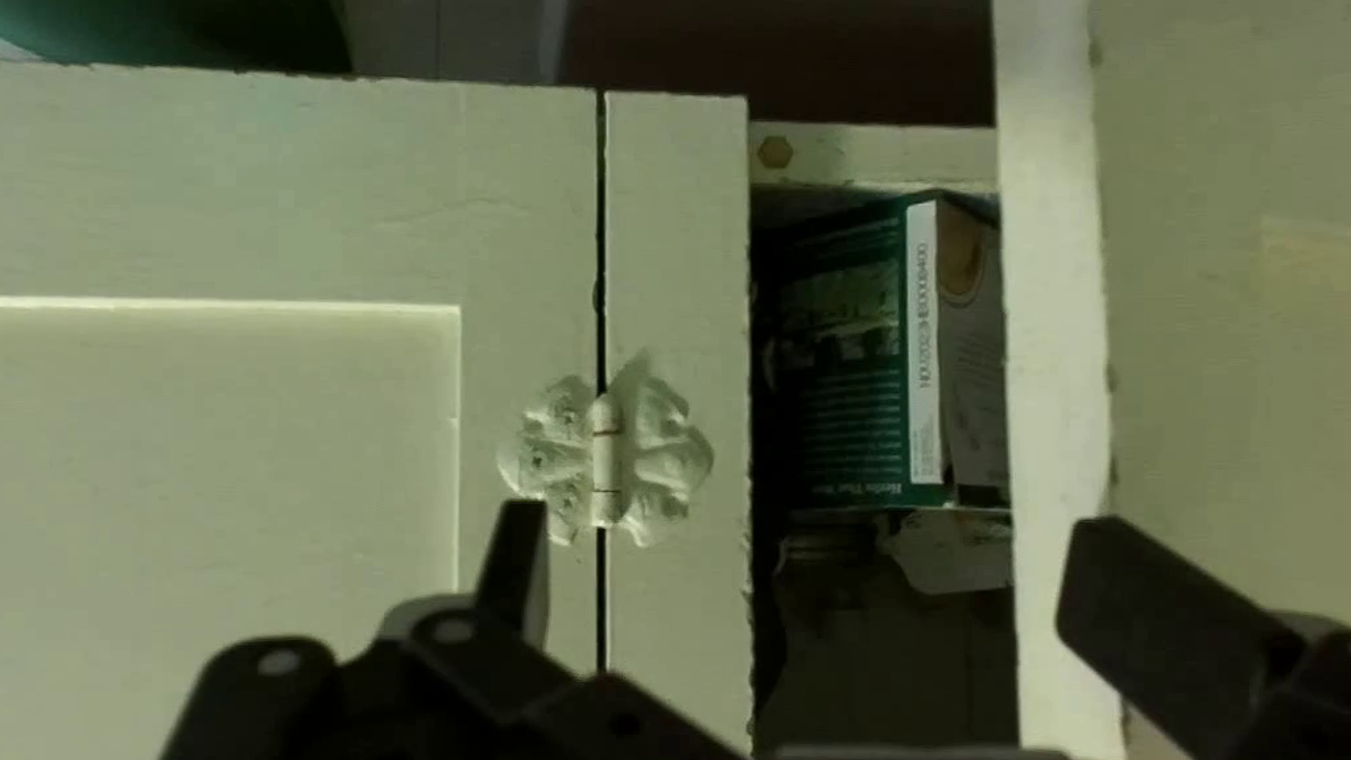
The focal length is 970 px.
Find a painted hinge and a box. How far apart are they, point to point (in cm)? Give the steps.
Painted hinge: pixel (607, 453), depth ~ 29.0 cm
Box: pixel (883, 272), depth ~ 34.1 cm
Difference in the image plane ~ 11.5 cm
Depth difference = 34.1 - 29.0 = 5.1 cm
Straight-line distance = sqrt(difference in the image plane**2 + depth difference**2) = sqrt(11.5**2 + 5.1**2) = 12.6 cm
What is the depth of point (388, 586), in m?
0.290
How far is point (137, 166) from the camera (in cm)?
28.8
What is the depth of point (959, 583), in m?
0.404
